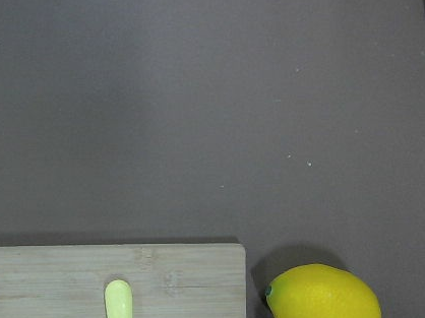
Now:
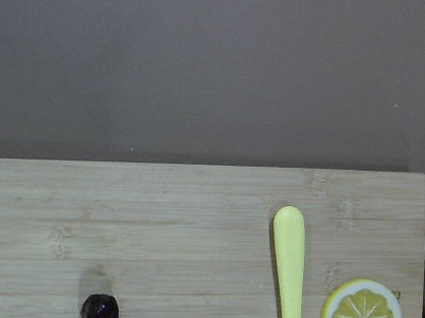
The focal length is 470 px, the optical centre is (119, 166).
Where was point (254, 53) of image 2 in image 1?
[92, 152]
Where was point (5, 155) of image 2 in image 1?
out of view
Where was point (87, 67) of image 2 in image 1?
out of view
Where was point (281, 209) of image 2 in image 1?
[110, 283]
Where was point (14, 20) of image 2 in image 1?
out of view
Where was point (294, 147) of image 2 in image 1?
[130, 228]
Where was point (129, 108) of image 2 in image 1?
out of view
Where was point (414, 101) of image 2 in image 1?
[236, 182]
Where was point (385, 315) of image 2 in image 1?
out of view
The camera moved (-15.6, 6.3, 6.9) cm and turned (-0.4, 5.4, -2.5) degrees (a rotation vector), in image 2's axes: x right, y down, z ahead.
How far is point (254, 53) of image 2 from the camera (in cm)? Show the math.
Match in image 1: (92, 152)
Lens distortion: small
With the camera's turn undone = (92, 152) rotated by (0.4, -5.4, 2.5) degrees = (48, 146)
Parallax in x = 48 - 254 = -206 px
Pixels from centre = 48 - 119 = -71 px
Depth = (focal length × move right - pixels from centre × move ahead) / parallax = (470 × (-15.6) - (-71) × 6.9) / (-206) = (-7332 - (-489.9)) / (-206) = -6842.1 / (-206) = 33.2 cm
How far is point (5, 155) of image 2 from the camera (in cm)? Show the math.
Match in image 1: out of view, so can't triangulate
Depth by eye ≈ 31.1 cm
